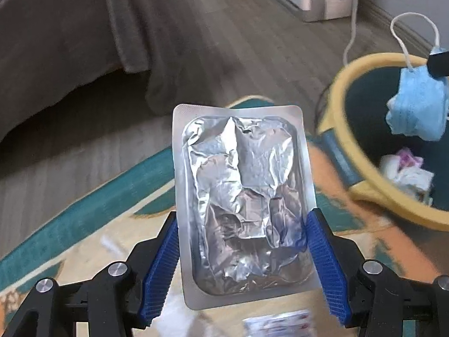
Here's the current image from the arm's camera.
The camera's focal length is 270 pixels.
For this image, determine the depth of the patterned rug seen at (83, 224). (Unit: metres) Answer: 0.247 m
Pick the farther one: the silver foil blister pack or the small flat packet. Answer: the small flat packet
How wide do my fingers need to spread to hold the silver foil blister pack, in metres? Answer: 0.063 m
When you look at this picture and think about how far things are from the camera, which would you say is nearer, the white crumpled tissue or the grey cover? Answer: the white crumpled tissue
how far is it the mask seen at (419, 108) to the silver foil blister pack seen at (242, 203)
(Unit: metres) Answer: 0.152 m
